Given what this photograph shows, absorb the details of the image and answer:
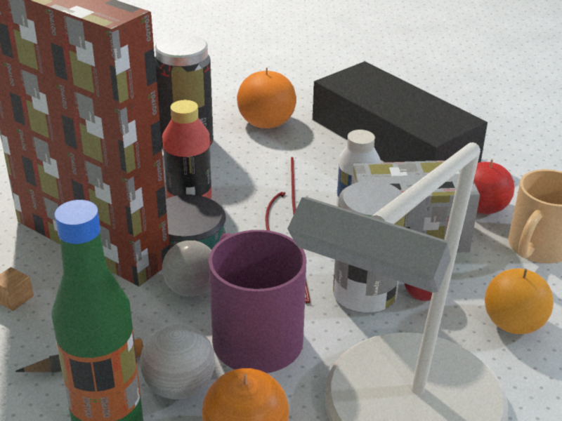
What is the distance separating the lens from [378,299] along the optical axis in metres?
0.875

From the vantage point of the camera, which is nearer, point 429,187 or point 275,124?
point 429,187

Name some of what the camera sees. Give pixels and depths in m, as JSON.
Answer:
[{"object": "bottle", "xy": [93, 324], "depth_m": 0.659}, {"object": "jar", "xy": [184, 77], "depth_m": 1.053}]

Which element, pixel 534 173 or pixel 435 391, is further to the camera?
pixel 534 173

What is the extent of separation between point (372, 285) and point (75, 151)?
1.048 feet

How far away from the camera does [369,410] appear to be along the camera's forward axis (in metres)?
0.761

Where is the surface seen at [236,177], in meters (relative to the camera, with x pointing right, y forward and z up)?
(-0.055, 1.085, 0.041)

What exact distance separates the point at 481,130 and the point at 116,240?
471 millimetres

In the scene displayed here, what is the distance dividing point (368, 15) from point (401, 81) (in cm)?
36.0

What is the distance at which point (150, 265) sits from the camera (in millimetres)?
919

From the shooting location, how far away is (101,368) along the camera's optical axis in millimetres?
683

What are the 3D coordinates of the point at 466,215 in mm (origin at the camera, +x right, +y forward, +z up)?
(198, 939, -5)

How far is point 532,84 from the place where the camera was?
4.242 ft

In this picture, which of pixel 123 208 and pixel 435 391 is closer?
pixel 435 391

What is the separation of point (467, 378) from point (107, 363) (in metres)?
0.323

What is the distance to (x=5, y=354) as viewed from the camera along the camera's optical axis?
32.88 inches

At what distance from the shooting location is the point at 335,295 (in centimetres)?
89.9

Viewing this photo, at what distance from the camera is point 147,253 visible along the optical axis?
2.975ft
